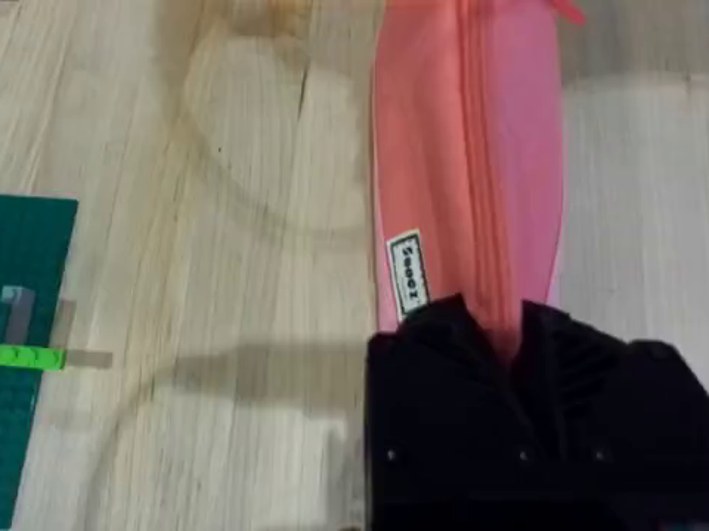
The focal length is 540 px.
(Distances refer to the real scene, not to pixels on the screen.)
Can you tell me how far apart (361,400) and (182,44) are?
221 millimetres

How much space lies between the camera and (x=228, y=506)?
24.7 cm

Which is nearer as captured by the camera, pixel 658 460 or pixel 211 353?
pixel 658 460

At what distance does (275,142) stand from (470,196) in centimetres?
14.1

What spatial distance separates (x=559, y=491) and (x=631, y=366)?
5.2cm

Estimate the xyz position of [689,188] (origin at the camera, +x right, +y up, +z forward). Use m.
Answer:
(0.175, 0.040, 0.281)

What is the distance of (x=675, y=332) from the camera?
0.863 ft

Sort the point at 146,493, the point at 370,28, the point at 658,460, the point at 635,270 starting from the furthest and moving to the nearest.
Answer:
the point at 370,28 > the point at 635,270 > the point at 146,493 > the point at 658,460

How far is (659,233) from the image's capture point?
0.903 ft

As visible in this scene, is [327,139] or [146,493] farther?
[327,139]

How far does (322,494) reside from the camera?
248mm

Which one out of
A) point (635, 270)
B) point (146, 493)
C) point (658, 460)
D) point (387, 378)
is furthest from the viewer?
point (635, 270)

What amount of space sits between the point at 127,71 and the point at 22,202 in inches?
3.62

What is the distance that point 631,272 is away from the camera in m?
0.271

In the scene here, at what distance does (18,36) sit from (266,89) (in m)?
0.149

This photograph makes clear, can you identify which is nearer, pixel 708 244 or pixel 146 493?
pixel 146 493

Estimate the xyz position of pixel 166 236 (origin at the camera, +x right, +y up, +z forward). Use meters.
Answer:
(-0.098, 0.015, 0.280)

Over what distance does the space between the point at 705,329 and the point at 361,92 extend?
214mm

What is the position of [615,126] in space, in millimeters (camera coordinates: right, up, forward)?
(141, 75, 290)

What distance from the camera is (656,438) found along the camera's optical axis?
11.1cm

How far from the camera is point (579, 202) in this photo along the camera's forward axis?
28.0 cm

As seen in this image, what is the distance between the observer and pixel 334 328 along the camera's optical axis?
0.266 metres

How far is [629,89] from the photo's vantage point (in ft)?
0.970
